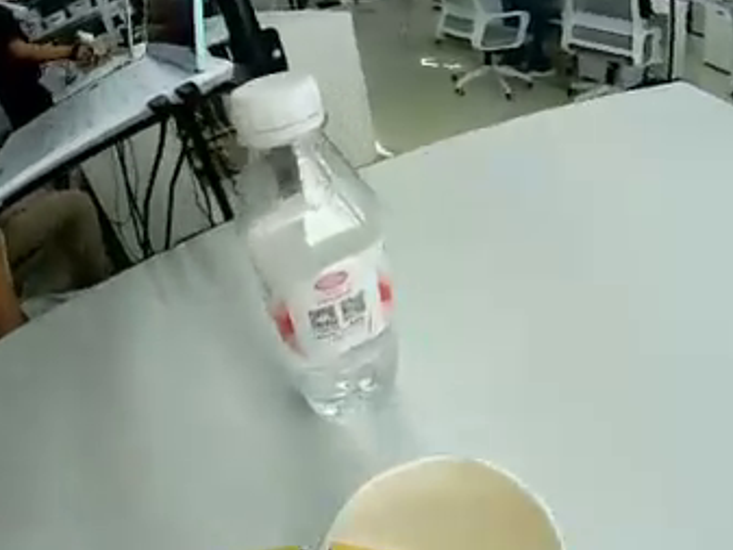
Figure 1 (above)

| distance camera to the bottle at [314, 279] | 17.0 cm |
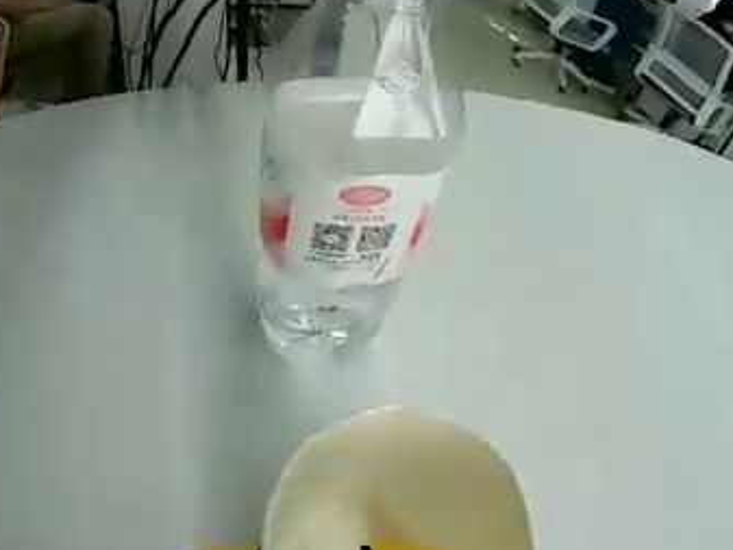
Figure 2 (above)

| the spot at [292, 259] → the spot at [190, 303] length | 9.1 cm |
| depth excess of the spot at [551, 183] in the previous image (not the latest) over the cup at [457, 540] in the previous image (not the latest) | 30.4 cm |
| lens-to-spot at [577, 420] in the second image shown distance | 21.2 cm |
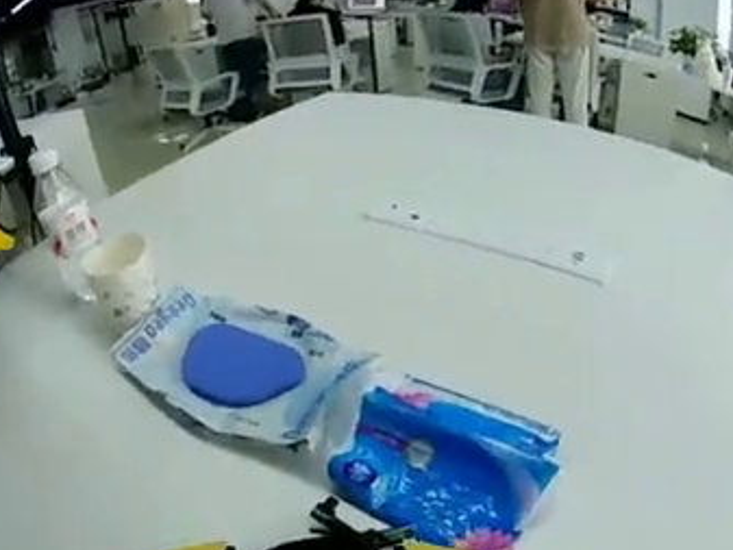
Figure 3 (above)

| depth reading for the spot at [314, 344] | 36.0 cm |
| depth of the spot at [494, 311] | 39.8 cm |
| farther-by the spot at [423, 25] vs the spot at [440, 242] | 216.0 cm |
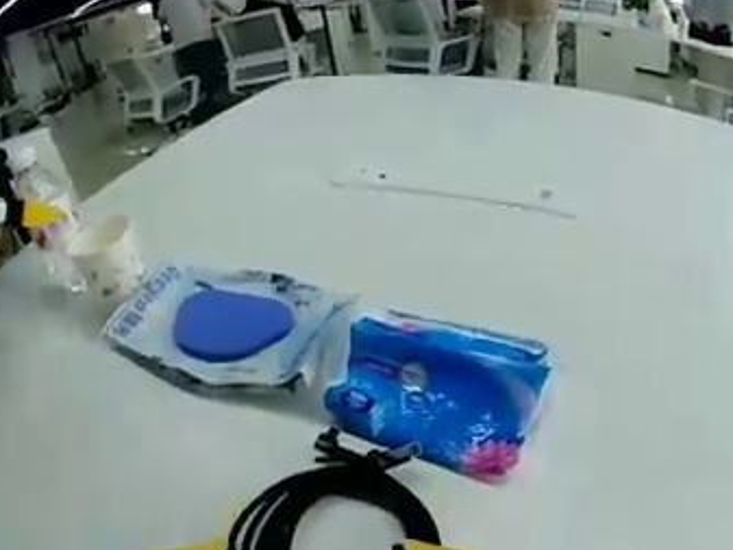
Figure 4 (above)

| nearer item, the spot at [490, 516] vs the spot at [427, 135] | The spot at [490, 516] |
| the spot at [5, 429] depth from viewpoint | 28.9 cm |
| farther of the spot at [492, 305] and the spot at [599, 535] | The spot at [492, 305] |
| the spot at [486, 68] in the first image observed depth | 280.9 cm |
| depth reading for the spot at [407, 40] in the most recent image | 262.4 cm |
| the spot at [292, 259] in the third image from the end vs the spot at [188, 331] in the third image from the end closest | The spot at [292, 259] in the third image from the end |
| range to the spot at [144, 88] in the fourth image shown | 273.8 cm |
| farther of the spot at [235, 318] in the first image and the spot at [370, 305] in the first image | The spot at [235, 318] in the first image |
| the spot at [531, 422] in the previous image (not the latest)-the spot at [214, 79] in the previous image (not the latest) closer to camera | The spot at [531, 422] in the previous image (not the latest) |
